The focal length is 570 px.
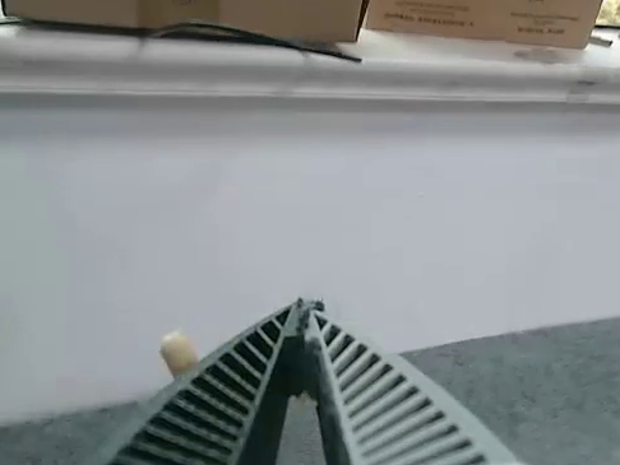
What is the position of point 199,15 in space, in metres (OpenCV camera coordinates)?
(-0.057, -0.112, 0.300)

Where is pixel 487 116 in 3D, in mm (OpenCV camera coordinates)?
(133, -87, 429)

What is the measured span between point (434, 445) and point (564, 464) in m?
0.400

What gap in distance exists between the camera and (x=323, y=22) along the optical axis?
0.317 metres

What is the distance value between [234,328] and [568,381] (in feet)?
0.981

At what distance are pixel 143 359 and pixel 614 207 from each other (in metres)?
0.429

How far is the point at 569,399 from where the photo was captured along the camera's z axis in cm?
48.7

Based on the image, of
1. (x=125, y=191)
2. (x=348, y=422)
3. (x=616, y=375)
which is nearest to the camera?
(x=348, y=422)

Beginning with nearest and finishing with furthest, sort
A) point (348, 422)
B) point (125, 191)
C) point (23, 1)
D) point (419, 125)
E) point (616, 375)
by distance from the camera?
point (348, 422)
point (23, 1)
point (125, 191)
point (419, 125)
point (616, 375)

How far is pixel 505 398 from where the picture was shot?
0.480 m

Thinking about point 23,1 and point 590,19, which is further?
point 590,19

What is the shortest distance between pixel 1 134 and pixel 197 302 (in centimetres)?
16.8

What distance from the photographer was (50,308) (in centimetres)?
38.3

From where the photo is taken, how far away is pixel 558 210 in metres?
0.504

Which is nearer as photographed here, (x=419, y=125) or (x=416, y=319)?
(x=419, y=125)

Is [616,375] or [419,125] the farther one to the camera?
[616,375]

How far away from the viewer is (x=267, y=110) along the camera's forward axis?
0.367m

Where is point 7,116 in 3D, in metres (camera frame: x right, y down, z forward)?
(-0.166, -0.063, 0.319)

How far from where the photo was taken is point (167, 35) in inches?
12.04

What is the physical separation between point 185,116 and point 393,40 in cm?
15.4

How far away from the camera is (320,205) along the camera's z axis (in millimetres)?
417

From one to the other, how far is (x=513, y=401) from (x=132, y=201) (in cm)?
34.3

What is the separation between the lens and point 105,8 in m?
0.289
